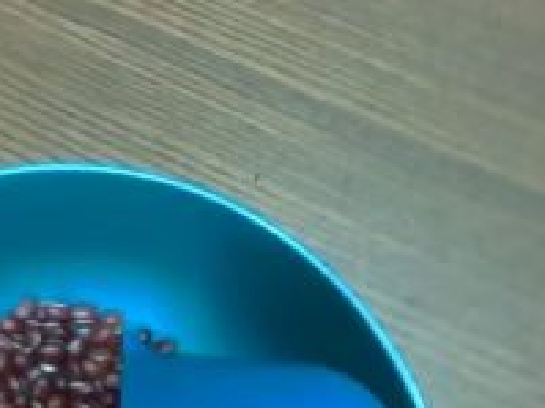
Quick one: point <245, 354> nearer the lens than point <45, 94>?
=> yes
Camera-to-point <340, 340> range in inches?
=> ~8.4 inches
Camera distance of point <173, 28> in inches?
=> ~13.2 inches
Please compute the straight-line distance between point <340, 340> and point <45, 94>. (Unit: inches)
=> ~6.4 inches
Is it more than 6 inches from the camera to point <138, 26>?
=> yes
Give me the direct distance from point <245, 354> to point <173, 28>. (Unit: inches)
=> ~5.6 inches
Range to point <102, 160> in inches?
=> ~12.3 inches
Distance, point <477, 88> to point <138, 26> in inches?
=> ~5.1 inches
